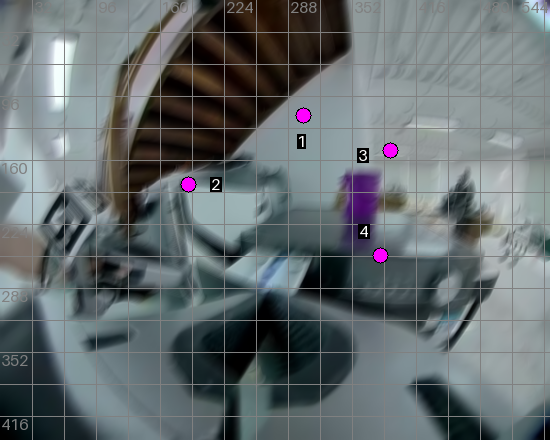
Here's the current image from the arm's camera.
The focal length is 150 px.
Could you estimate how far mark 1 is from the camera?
148.5cm.
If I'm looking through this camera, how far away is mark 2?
59.0cm.
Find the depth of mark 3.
430.5cm.
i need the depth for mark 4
25.1cm.
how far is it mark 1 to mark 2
152.2cm.
